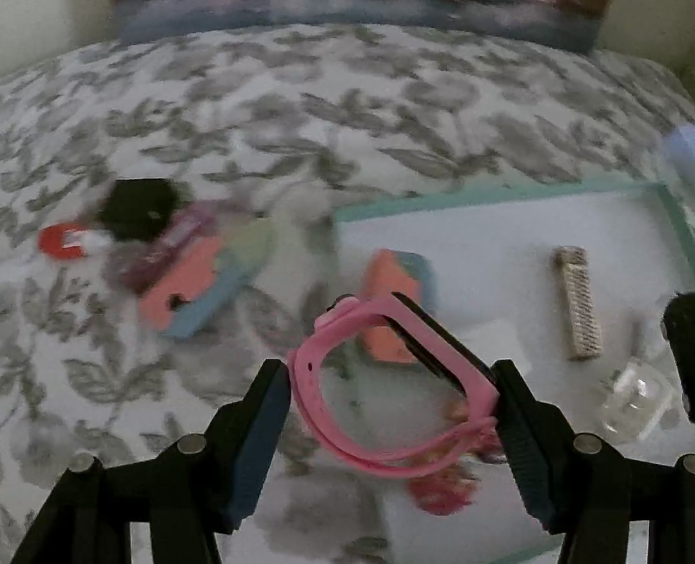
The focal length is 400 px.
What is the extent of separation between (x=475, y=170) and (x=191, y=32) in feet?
1.190

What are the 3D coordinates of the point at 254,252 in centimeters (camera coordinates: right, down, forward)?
(-6.2, -1.9, 25.6)

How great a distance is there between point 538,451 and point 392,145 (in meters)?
0.272

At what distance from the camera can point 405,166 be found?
0.952 ft

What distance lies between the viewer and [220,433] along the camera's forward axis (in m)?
0.078

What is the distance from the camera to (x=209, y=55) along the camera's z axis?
0.353 metres

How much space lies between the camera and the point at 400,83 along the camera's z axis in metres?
0.329

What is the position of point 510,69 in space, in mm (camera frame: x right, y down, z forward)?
(165, -221, 343)

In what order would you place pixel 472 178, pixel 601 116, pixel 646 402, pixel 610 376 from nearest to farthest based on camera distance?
pixel 646 402 → pixel 610 376 → pixel 472 178 → pixel 601 116

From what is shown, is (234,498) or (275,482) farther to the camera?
(275,482)

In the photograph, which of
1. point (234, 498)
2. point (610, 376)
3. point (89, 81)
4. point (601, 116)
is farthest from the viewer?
point (89, 81)

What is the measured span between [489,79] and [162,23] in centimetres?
37.8

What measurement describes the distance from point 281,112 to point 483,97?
18.5 cm

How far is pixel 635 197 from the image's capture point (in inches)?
10.65

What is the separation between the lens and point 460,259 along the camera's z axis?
10.14 inches

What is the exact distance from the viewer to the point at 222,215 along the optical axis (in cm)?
27.7

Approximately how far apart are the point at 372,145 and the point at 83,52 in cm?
43.9

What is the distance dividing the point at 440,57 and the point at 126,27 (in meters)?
0.378

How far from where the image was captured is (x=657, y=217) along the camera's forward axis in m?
0.267

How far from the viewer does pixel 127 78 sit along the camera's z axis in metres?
0.347

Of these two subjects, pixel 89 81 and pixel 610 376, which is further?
pixel 89 81

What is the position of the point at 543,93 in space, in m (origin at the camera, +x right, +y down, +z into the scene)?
(0.195, -0.191, 0.331)

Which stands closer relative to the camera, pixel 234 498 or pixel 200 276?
pixel 234 498
